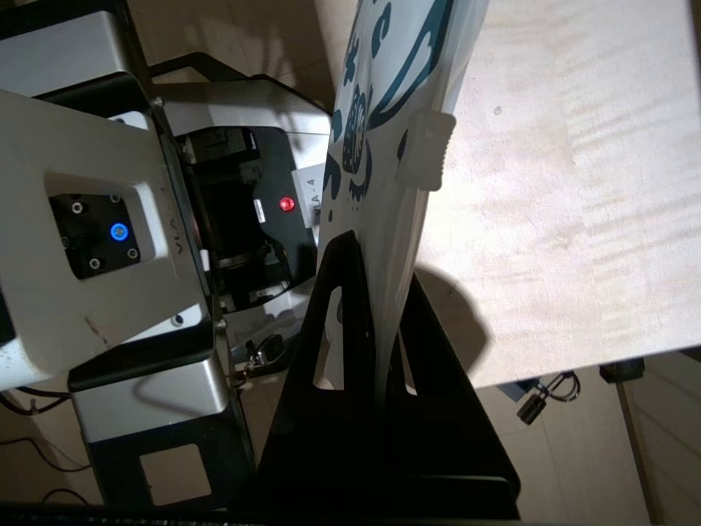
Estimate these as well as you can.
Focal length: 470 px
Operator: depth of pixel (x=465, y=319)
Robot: 31.7 centimeters.
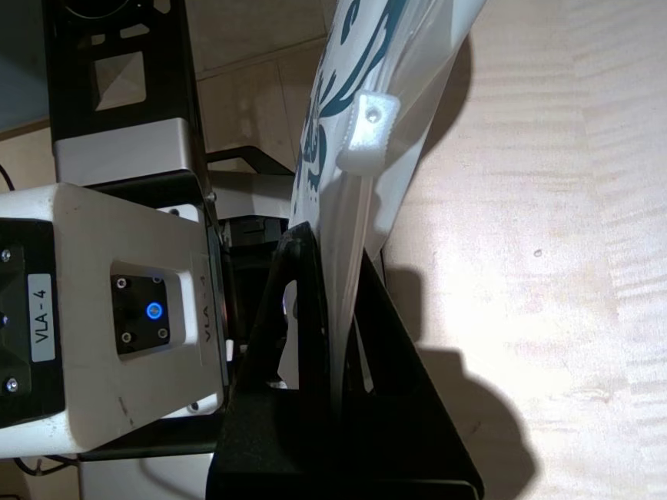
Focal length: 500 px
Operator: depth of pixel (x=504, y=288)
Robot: 32.9 centimeters.
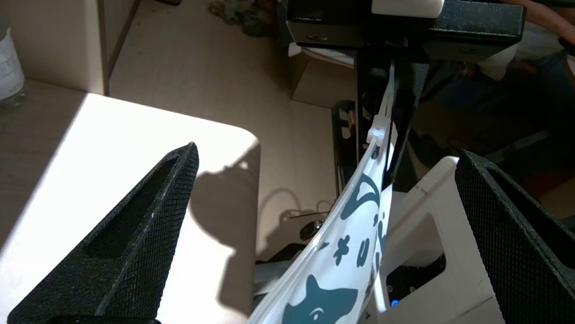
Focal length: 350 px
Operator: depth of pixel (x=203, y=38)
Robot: 185.2 centimeters.
